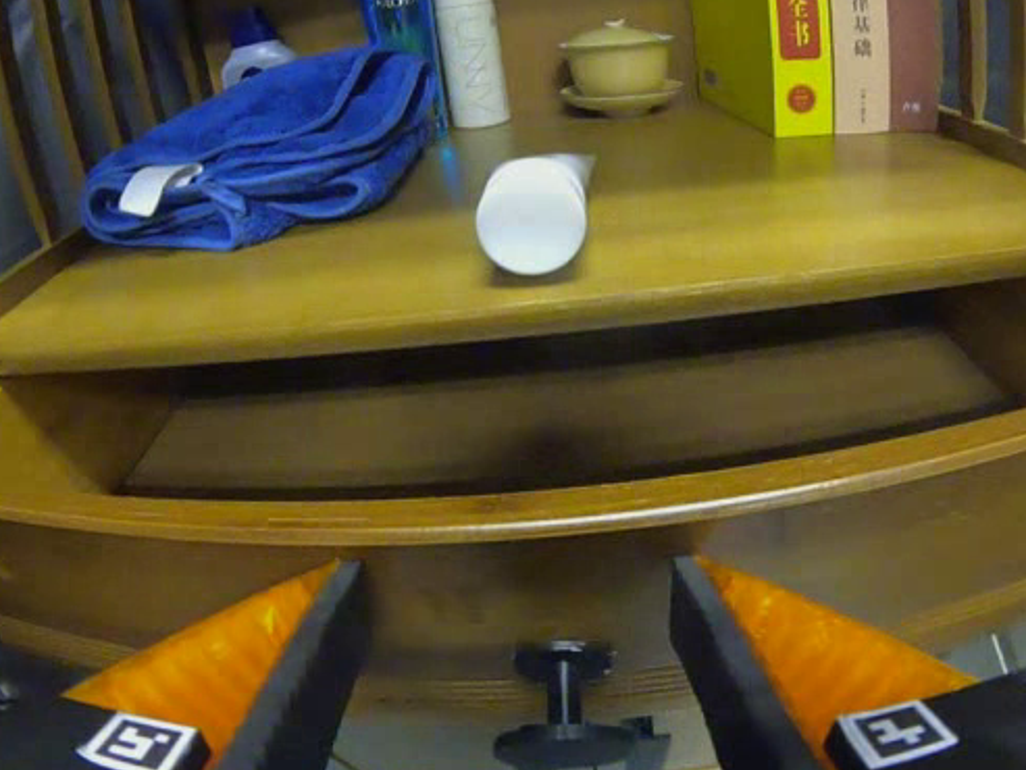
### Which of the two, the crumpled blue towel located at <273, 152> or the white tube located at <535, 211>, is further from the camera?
The crumpled blue towel

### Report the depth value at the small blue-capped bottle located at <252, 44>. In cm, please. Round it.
About 50 centimetres

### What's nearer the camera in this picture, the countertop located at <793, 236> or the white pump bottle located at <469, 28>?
The countertop

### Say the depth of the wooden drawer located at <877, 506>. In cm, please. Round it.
About 14 centimetres

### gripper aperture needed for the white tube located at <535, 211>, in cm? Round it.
About 4 centimetres

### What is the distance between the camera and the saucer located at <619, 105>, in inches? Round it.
About 19 inches

